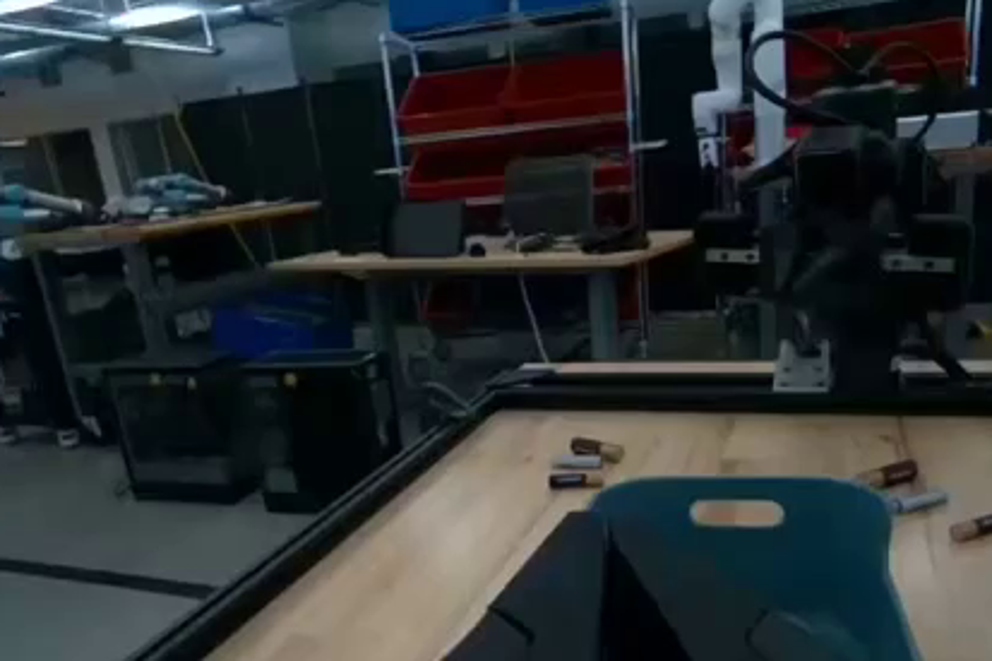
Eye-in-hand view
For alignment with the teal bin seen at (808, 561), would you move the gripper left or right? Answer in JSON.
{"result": "right"}
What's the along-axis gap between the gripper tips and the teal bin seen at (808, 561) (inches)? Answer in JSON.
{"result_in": 10.1}
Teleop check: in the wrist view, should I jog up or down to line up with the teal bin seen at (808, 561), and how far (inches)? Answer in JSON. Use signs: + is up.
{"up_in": -6.1}
